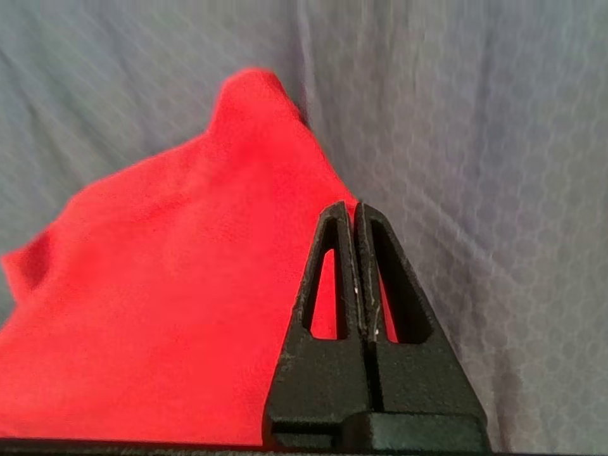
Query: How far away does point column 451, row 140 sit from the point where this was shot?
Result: 149 millimetres
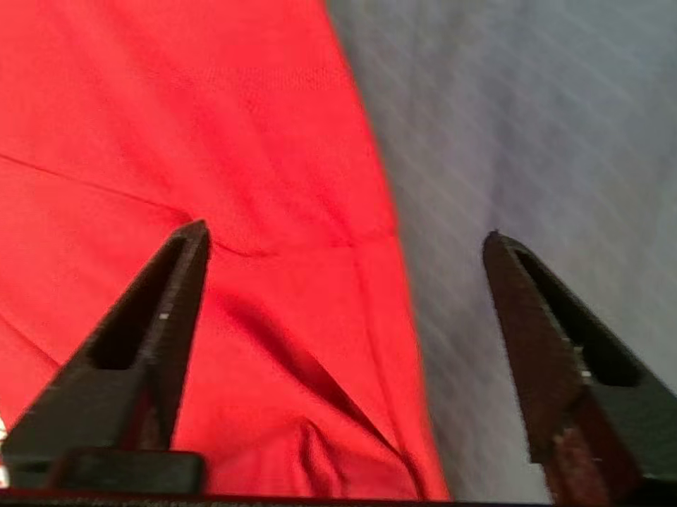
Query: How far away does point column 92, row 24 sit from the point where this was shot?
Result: 155 millimetres
